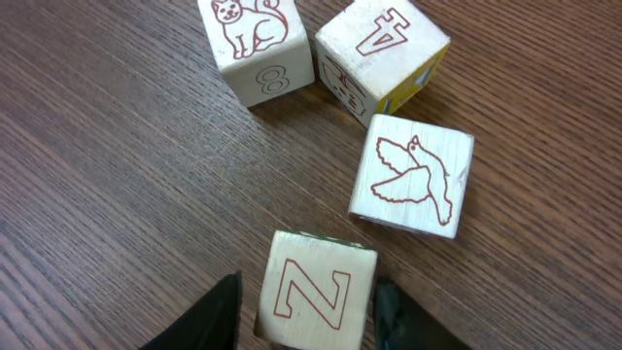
**Horizontally speaking, is the bird cube at (x=411, y=175) between the cat cube at (x=255, y=48) and the right edge of the image?**
yes

**In this photo, which edge of the bird cube at (x=411, y=175) faces toward the cat cube at (x=255, y=48): right or left?**
left

**Would the bird cube at (x=411, y=175) have a smaller row number than the cat cube at (x=255, y=48) in an image array where row 0 is the top?**
no

